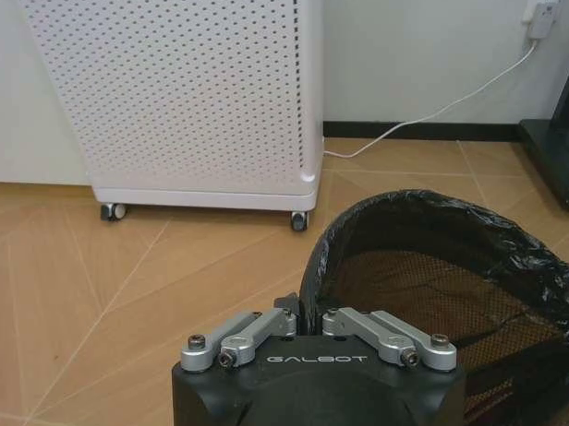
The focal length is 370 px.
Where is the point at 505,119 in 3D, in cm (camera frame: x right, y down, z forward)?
(70.9, -30.1, 115.8)

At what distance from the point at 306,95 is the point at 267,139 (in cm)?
11.8

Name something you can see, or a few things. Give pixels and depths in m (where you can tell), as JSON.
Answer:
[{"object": "bin", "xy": [433, 262]}, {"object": "cabinet", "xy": [185, 87], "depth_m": 0.713}, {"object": "white cable", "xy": [391, 131]}]

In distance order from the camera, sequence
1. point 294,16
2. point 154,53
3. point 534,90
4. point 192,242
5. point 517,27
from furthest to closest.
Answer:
point 534,90 → point 517,27 → point 192,242 → point 154,53 → point 294,16

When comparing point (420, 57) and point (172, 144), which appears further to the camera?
point (420, 57)

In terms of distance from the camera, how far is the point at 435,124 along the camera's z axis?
47.49 inches

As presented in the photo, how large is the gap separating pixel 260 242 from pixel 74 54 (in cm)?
53.4

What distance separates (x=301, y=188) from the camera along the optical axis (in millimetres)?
807

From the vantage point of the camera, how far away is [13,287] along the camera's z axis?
0.779 meters

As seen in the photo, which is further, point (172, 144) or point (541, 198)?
point (541, 198)

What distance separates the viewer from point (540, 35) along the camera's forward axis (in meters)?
0.982

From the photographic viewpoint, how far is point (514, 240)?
264 millimetres

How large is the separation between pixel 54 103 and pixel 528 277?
944 millimetres

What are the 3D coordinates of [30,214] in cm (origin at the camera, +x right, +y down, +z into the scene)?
(-70.1, 0.4, 100.3)

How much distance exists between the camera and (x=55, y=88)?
75.9cm

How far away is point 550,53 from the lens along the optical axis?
1.033 m

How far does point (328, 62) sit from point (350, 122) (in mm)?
210

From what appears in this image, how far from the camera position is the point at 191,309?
70.1 centimetres
